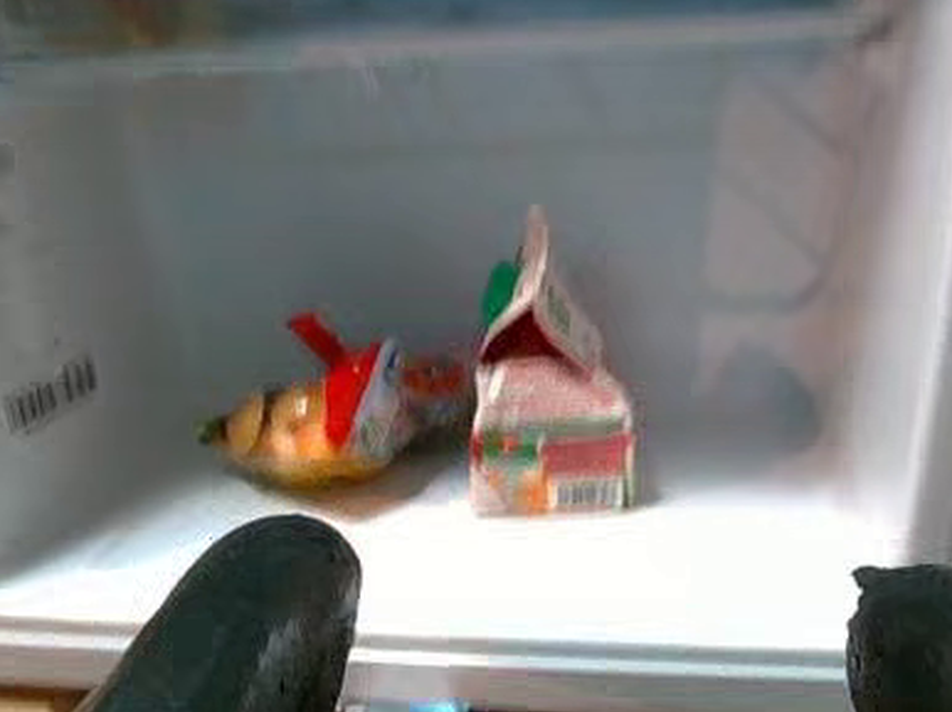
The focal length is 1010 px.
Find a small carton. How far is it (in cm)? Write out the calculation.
Location: (546, 402)
Edges: (553, 254), (553, 513)
Size in pixels = 513 - 254 = 259 px
Physical size ≈ 10.9 cm
Depth = focal length · physical size / size in pixels = 1010 · 10.9 / 259 = 42.5 cm
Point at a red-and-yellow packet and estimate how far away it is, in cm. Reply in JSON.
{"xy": [319, 422], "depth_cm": 43.0}
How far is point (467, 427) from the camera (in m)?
0.487
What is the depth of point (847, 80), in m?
0.425
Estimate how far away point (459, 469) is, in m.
0.476
